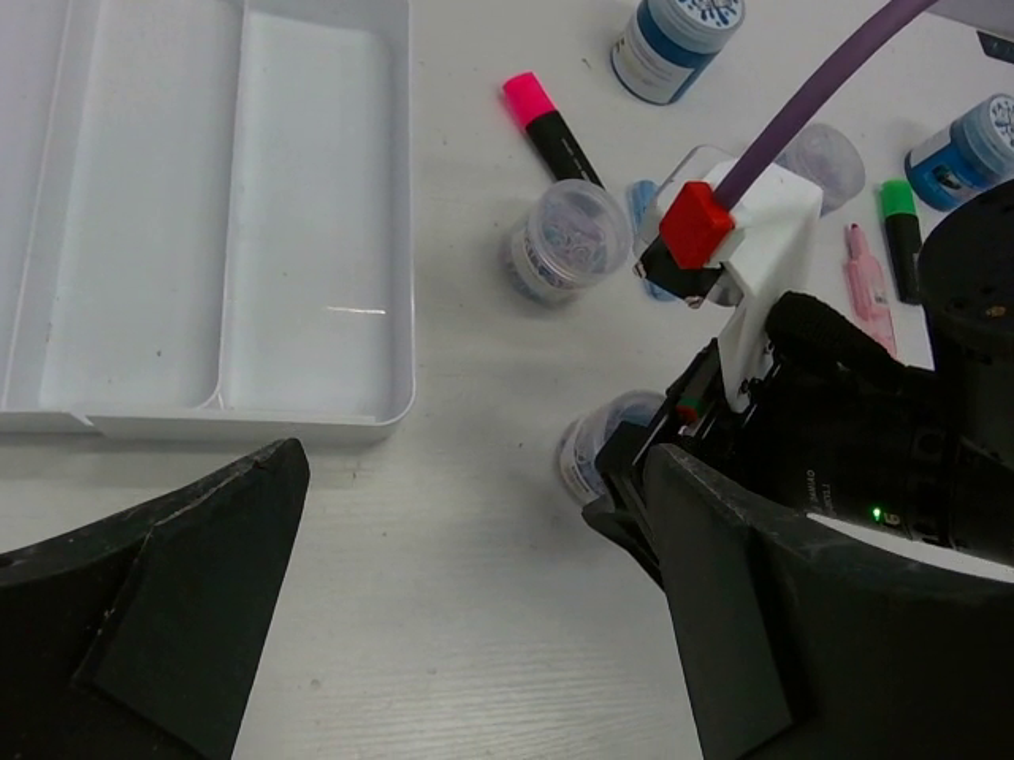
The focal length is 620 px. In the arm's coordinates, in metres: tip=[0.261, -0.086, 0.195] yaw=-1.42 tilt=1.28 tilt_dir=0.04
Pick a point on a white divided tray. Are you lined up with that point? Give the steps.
White divided tray: at (206, 157)
Going straight down, the gripper lands at: (362, 543)
Offset right in the picture ≈ -0.101 m
Offset up in the picture ≈ 0.197 m
Picture right, in the arm's axes = (cos(yaw), sin(yaw)) = (cos(-1.42), sin(-1.42)) = (0.150, -0.989)
Picture up, in the arm's axes = (-sin(yaw), cos(yaw)) = (0.989, 0.150)
Move = offset right × picture right + offset up × picture up = -0.101 × (0.150, -0.989) + 0.197 × (0.989, 0.150) = (0.180, 0.129) m
Goal = tip + move = (0.261, -0.086) + (0.180, 0.129) = (0.441, 0.043) m
Length of the move = √(0.180² + 0.129²) = 0.221 m
Lined up (within 0.02 m)? 0.221 ≥ 0.02, so no
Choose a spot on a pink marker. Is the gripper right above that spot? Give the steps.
Pink marker: at (864, 273)
Going straight down, the gripper lands at: (362, 543)
Offset right in the picture ≈ 0.350 m
Offset up in the picture ≈ 0.210 m
Picture right, in the arm's axes = (cos(yaw), sin(yaw)) = (cos(-1.42), sin(-1.42)) = (0.150, -0.989)
Picture up, in the arm's axes = (-sin(yaw), cos(yaw)) = (0.989, 0.150)
Move = offset right × picture right + offset up × picture up = 0.350 × (0.150, -0.989) + 0.210 × (0.989, 0.150) = (0.260, -0.315) m
Goal = tip + move = (0.261, -0.086) + (0.260, -0.315) = (0.521, -0.401) m
Length of the move = √(0.260² + (-0.315)²) = 0.408 m
Lined up (within 0.02 m)? 0.408 ≥ 0.02, so no
